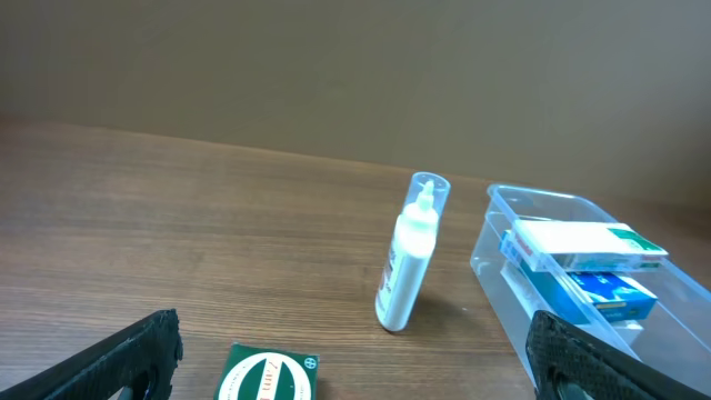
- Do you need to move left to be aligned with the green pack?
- yes
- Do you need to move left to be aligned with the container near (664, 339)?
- no
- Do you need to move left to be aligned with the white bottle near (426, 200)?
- no
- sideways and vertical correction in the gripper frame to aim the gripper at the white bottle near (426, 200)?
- 5.3 cm right, 4.8 cm down
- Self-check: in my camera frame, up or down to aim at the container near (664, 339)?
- down
